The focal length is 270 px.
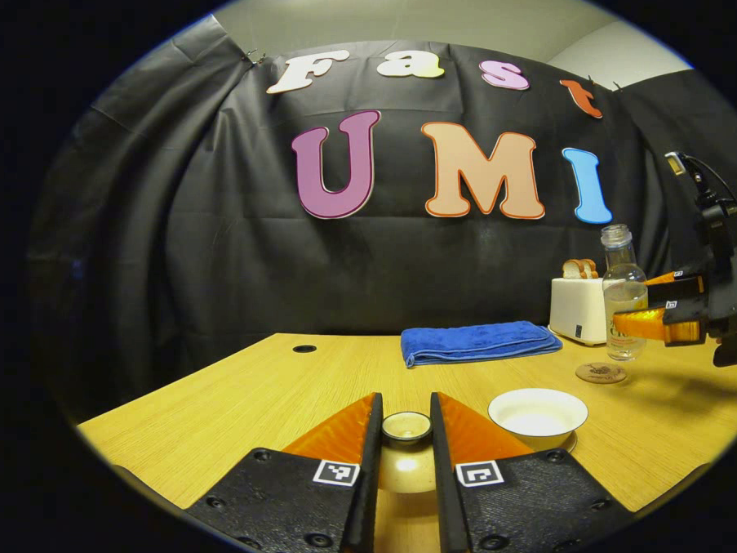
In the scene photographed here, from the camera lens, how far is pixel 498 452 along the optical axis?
0.071 meters

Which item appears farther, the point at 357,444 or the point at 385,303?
the point at 385,303

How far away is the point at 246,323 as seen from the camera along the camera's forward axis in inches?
25.23

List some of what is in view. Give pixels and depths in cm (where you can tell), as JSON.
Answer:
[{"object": "bottle", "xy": [623, 301]}, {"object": "open cup", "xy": [538, 414]}, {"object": "coaster", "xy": [602, 372], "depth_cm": 24.8}, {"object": "lid", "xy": [406, 426]}]

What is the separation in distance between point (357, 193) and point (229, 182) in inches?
14.31

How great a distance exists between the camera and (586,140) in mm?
532

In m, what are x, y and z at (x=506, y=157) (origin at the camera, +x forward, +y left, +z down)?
(0.581, -0.368, -0.384)

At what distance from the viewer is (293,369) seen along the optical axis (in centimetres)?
42.1

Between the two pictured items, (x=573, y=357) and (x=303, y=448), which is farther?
(x=573, y=357)

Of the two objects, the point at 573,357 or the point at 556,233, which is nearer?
the point at 573,357

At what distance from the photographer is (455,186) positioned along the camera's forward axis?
23.53 inches

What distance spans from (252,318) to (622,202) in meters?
1.205

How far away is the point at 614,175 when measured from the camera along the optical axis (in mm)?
511

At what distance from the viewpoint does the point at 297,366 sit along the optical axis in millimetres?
440

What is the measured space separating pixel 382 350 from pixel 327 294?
0.229 m

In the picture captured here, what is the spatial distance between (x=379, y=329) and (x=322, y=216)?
14.07 inches

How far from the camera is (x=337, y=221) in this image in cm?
65.6

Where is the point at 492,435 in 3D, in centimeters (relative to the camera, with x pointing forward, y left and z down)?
(8.6, -5.2, 8.1)
